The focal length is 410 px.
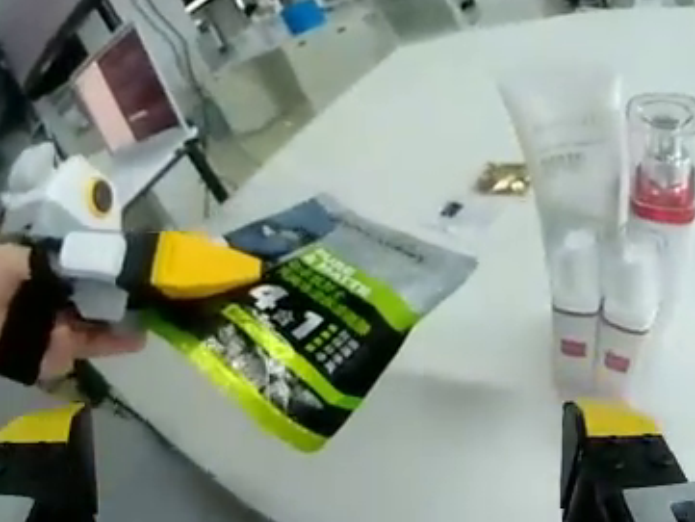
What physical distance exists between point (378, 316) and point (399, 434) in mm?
134

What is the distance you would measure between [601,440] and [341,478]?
0.708 ft

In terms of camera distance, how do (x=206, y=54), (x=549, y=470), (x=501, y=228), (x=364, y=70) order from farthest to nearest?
(x=206, y=54), (x=364, y=70), (x=501, y=228), (x=549, y=470)

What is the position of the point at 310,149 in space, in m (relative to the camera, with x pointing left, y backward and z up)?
(0.067, -0.736, 0.207)

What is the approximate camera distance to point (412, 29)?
1858mm

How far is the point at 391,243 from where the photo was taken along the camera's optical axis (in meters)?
0.195

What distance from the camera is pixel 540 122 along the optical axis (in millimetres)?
168

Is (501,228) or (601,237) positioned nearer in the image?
(601,237)

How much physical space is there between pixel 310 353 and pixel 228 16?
511.0cm

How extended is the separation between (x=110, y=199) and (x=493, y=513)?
1.013 ft

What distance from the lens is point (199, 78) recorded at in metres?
3.639

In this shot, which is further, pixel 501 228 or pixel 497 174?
pixel 497 174

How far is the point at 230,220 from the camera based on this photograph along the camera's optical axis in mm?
645

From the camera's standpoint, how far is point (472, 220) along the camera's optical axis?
1.297ft

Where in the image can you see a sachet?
[312, 309]

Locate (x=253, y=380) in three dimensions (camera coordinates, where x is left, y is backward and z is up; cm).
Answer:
(3.6, -15.3, -4.7)

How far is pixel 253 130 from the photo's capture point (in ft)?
12.029

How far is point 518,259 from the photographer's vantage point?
0.330 metres
